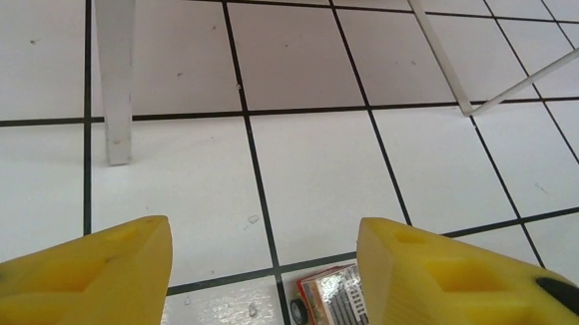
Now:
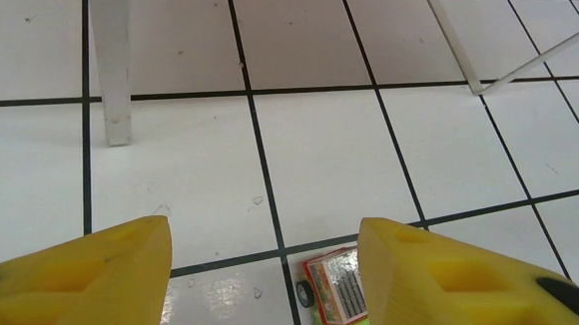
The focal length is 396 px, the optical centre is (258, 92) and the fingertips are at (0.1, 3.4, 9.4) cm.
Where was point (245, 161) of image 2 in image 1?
[241, 180]
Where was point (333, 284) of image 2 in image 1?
[326, 302]
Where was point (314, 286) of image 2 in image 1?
[307, 304]
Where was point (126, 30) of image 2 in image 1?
[130, 58]
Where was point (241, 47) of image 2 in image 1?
[238, 69]
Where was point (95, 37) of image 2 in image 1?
[100, 60]
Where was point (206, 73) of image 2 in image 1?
[204, 94]
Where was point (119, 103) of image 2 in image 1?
[121, 123]
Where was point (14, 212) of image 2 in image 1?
[16, 230]
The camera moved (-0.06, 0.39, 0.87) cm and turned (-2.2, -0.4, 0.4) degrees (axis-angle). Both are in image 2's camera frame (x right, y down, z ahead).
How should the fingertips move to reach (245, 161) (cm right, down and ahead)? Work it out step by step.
Same point in image 1: (241, 180)
Lens distortion: small
Without the rotation = (241, 180) rotated by (2.2, 0.4, -0.4) degrees = (244, 164)
Disparity in y = 164 - 161 = 3 px, too small to triangulate
Depth by eye ≈ 23.8 cm
Right of the camera = (x - centre x) * depth / focal length = (245 - 258) * 23.8 / 396 = -0.8 cm
Down from the camera = (y - centre y) * depth / focal length = (161 - 92) * 23.8 / 396 = 4.1 cm
Offset = (right, down, depth) - fingertips = (-0.8, 4.1, 23.8) - (0.1, 3.4, 9.4) = (-0.9, 0.7, 14.4) cm
Between the fingers? no
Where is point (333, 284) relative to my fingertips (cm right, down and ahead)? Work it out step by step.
Same point in image 1: (326, 302)
Lens distortion: small
Without the rotation = (326, 302) rotated by (2.2, 0.4, -0.4) degrees = (329, 283)
Disparity in x = 329 - 333 = -4 px, too small to triangulate
Depth by eye ≈ 18.4 cm
Right of the camera = (x - centre x) * depth / focal length = (333 - 258) * 18.4 / 396 = 3.5 cm
Down from the camera = (y - centre y) * depth / focal length = (284 - 92) * 18.4 / 396 = 8.9 cm
Offset = (right, down, depth) - fingertips = (3.5, 8.9, 18.4) - (0.1, 3.4, 9.4) = (3.4, 5.5, 9.0) cm
Between the fingers? no
